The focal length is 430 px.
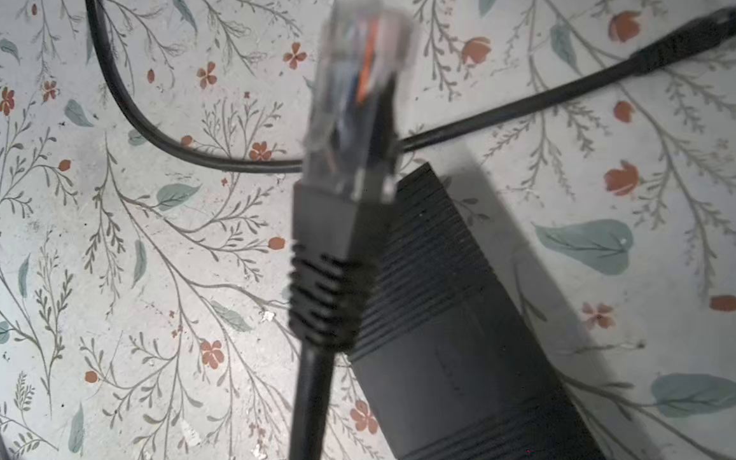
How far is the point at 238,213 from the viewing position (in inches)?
8.85

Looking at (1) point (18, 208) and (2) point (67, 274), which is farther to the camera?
(1) point (18, 208)

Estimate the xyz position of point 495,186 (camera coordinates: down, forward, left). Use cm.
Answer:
(-1.6, 19.5, -5.1)

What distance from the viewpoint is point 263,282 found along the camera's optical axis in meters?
0.216

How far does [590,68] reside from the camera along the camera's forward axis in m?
0.194

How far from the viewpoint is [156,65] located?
0.254 metres

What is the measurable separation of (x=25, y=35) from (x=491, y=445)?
0.383 m

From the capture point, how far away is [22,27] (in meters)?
0.293

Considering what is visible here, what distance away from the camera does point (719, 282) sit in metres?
0.172

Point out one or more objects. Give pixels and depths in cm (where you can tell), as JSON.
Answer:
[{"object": "black cable", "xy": [306, 424]}, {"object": "clear plug", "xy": [355, 99]}, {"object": "bench", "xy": [141, 304], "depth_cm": 23.3}]

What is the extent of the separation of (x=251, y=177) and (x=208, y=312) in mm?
72

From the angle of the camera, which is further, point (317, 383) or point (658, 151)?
point (658, 151)

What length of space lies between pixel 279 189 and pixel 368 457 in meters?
0.130

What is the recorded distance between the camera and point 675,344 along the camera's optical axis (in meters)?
0.171

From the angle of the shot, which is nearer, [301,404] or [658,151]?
[301,404]

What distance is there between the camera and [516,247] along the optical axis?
0.189 meters

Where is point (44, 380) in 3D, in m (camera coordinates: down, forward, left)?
(0.093, 0.245, 0.214)

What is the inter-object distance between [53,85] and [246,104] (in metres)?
0.160
